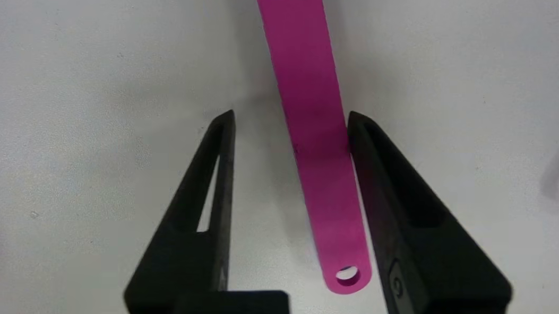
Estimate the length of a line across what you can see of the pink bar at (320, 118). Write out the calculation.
Actual size: about 1.9 cm
Edge pixels: (287, 126), (343, 113)
Size in the image = sqrt((343 - 287)^2 + (126 - 113)^2) = 57 px
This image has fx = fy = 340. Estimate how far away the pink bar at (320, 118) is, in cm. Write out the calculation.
Depth = focal length * actual size / size in the image = 340 * 1.9 / 57 = 11.3 cm
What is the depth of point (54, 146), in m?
0.126
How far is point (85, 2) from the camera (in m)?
0.113
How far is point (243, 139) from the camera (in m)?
0.130
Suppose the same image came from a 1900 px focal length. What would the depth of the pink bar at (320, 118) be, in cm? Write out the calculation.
Depth = focal length * actual size / size in the image = 1900 * 1.9 / 57 = 63.3 cm
